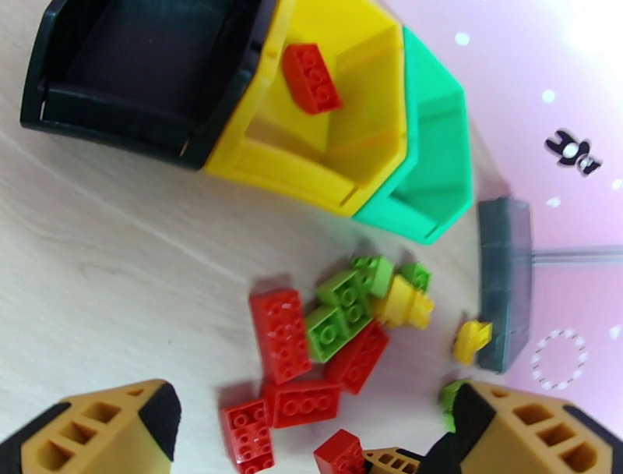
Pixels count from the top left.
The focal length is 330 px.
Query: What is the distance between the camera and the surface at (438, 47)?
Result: approx. 40.6 centimeters
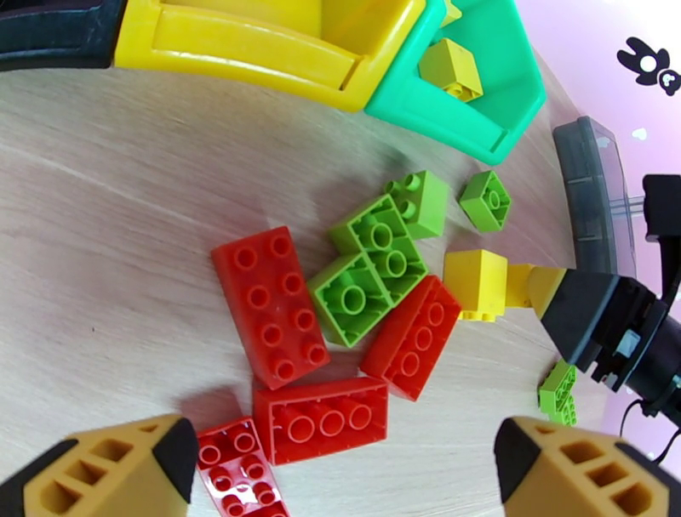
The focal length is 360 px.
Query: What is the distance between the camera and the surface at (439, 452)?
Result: approx. 22.3 centimeters
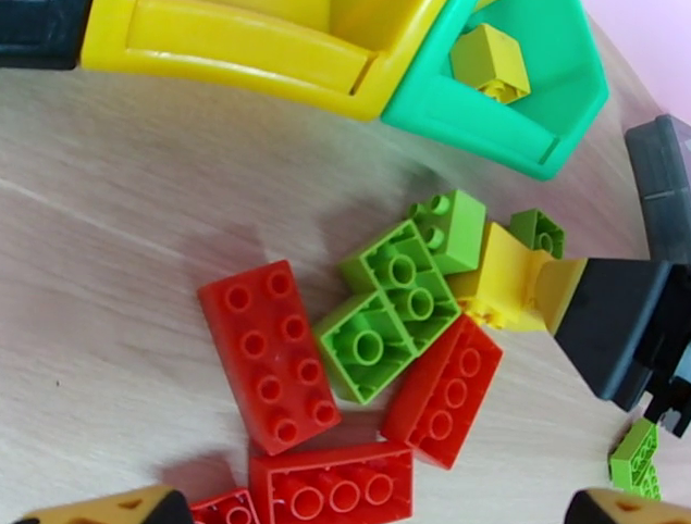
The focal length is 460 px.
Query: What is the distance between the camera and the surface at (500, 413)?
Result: approx. 23.4 centimeters
